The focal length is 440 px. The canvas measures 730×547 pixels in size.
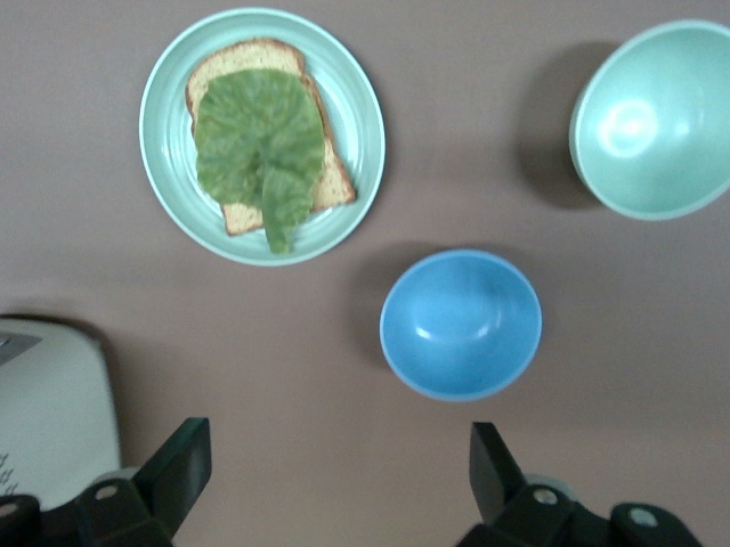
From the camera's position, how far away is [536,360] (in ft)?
1.444

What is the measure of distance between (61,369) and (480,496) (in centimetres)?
38.8

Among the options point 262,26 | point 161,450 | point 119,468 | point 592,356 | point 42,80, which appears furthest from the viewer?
point 119,468

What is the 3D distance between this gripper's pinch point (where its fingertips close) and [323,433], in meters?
0.324

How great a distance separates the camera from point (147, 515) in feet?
0.299

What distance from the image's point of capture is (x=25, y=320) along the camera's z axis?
1.370 feet

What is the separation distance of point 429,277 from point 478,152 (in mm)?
116

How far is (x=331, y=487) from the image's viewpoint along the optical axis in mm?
491

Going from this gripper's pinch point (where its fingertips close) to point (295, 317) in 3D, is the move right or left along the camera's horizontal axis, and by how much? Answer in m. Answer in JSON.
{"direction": "left", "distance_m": 0.060}

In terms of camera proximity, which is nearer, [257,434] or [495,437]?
[495,437]

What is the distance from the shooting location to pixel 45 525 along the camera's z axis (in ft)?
0.328

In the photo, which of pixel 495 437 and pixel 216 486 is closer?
pixel 495 437

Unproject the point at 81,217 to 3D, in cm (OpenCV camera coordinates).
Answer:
(-26.3, -5.6, 40.1)

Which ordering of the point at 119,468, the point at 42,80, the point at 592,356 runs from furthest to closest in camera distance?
the point at 119,468 > the point at 592,356 > the point at 42,80

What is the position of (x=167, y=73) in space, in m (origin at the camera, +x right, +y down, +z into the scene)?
(-0.159, -0.161, 0.345)

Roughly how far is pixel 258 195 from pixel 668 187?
1.099 feet

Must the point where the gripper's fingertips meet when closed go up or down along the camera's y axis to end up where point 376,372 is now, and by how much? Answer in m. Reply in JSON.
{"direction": "down", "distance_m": 0.032}

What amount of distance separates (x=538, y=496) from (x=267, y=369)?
374 mm

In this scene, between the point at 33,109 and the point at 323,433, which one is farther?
the point at 323,433

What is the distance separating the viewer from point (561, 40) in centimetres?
35.0

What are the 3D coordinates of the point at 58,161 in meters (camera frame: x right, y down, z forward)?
(-0.273, -0.103, 0.386)

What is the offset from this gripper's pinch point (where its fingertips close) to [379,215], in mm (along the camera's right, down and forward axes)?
(20, -118, 233)

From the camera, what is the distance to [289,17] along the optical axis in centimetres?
32.9

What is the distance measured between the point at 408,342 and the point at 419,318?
0.079 ft

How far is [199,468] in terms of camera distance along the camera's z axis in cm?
14.2

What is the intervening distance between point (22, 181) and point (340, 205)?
286 millimetres

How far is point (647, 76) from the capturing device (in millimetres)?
343
